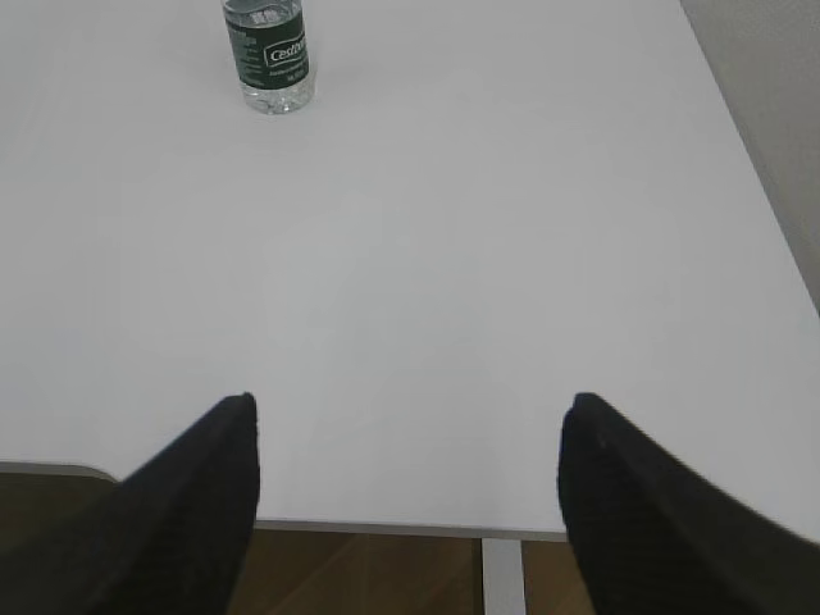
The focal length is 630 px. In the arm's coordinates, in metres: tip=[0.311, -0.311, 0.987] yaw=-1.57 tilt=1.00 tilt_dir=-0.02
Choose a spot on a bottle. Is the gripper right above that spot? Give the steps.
Bottle: pixel (269, 55)
Spot straight below the gripper: (383, 584)
Gap right in the picture: about -0.092 m
Gap up in the picture: about 0.372 m
Picture right, in the arm's axes = (cos(yaw), sin(yaw)) = (cos(-1.57), sin(-1.57)) = (0.001, -1.000)
Picture up, in the arm's axes = (-sin(yaw), cos(yaw)) = (1.000, 0.001)
Move = gap right * picture right + gap up * picture up = -0.092 * (0.001, -1.000) + 0.372 * (1.000, 0.001) = (0.372, 0.092) m
Goal = tip + move = (0.311, -0.311) + (0.372, 0.092) = (0.683, -0.219) m
Length of the move = sqrt(0.372^2 + 0.092^2) = 0.383 m
Lined up (within 0.02 m)? 0.383 >= 0.02, so no
